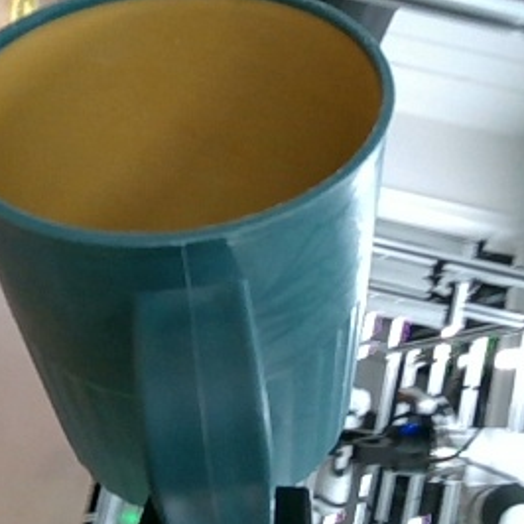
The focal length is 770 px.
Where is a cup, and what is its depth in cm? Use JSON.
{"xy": [172, 268], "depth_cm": 10.9}
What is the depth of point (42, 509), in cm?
126.5
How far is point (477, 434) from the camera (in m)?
1.14
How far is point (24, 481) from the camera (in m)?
1.12
